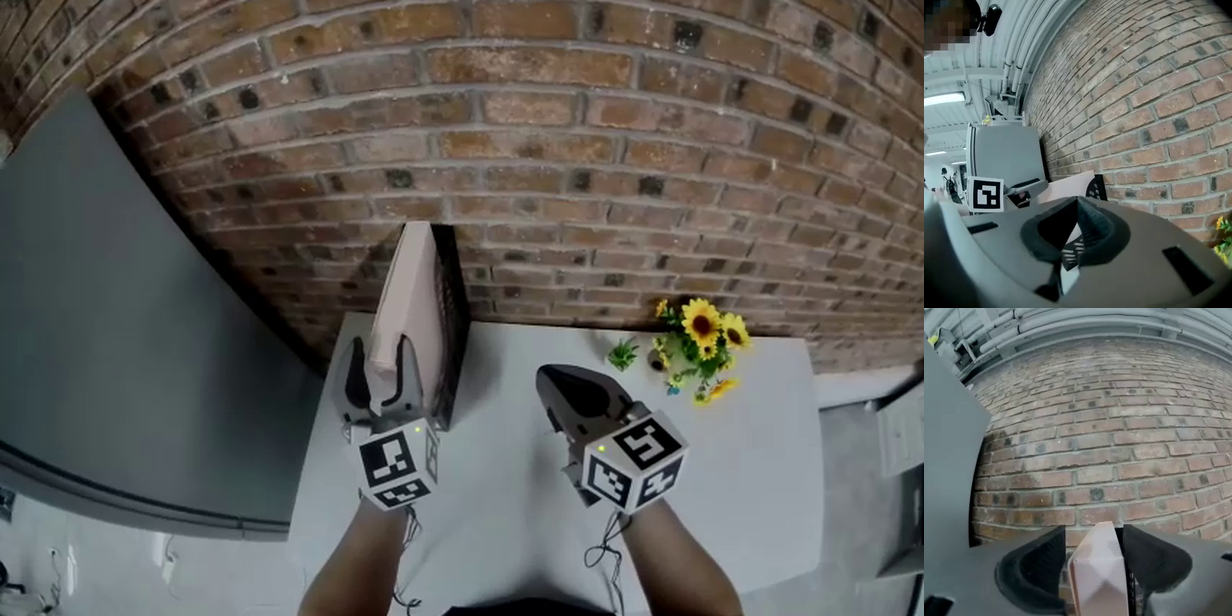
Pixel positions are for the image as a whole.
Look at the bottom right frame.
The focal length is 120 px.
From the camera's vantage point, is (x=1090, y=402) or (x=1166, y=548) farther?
(x=1090, y=402)

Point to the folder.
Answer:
(1104, 592)

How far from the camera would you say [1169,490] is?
280 mm

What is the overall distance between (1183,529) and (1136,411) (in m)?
0.43

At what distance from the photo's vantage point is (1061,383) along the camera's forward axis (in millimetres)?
549

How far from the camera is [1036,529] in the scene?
32.2cm

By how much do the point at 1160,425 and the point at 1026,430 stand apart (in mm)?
520

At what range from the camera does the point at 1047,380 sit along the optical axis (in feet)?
1.94

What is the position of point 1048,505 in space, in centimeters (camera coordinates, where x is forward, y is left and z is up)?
(34.1, 9.0, -12.9)

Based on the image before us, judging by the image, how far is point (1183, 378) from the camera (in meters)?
0.44

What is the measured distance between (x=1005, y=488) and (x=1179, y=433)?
0.66m

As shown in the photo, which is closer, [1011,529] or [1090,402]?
[1011,529]

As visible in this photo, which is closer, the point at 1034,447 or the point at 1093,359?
the point at 1034,447

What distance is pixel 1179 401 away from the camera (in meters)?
0.39

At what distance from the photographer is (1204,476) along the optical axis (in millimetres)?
262

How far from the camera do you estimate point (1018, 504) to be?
363 mm

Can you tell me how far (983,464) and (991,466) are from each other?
6.1 cm

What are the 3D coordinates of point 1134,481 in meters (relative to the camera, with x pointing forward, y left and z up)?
(0.314, -0.161, -0.055)
